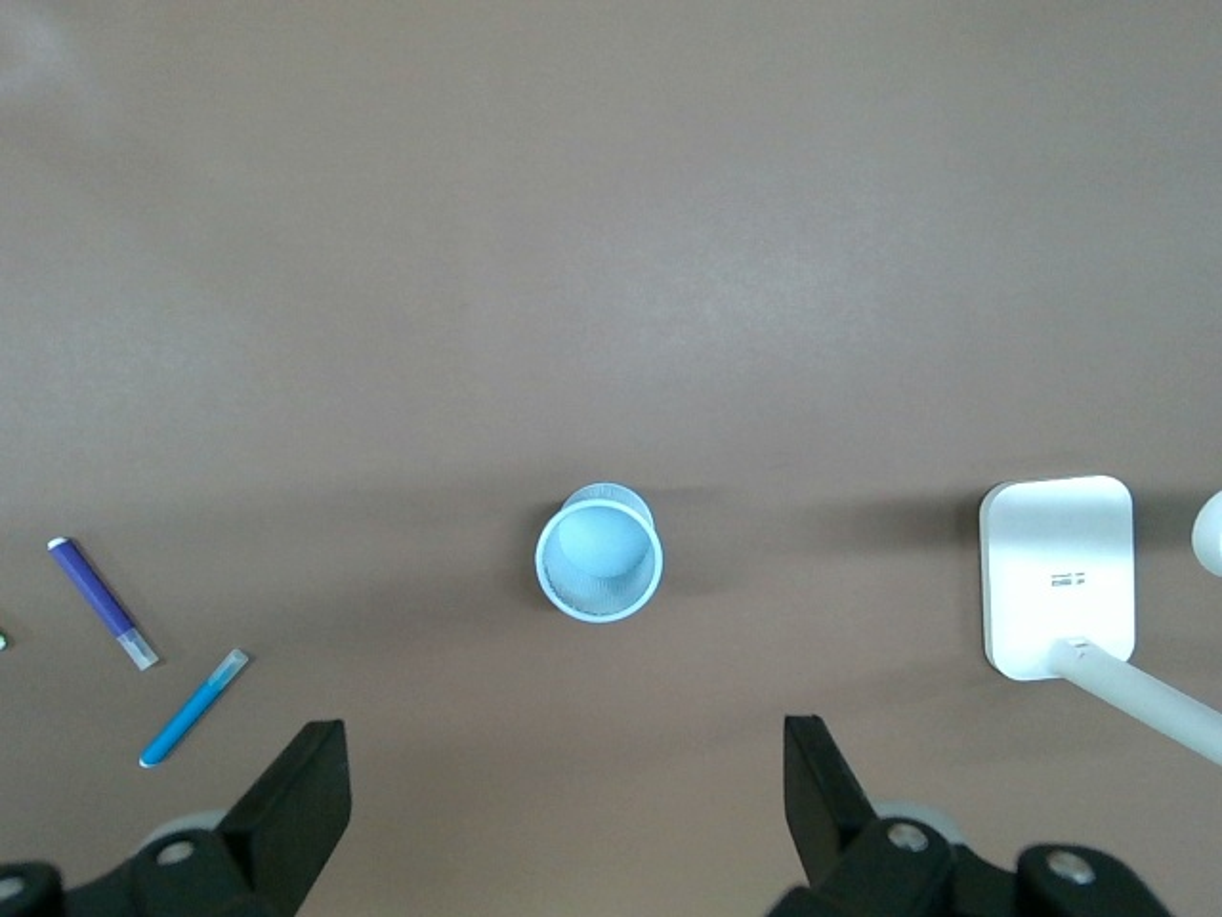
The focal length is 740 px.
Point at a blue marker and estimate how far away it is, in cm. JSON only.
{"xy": [193, 705], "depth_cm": 62.9}
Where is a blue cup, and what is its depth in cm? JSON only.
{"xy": [596, 554], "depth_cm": 60.3}
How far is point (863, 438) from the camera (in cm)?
59.9
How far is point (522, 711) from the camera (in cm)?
63.4
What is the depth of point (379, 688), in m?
0.634
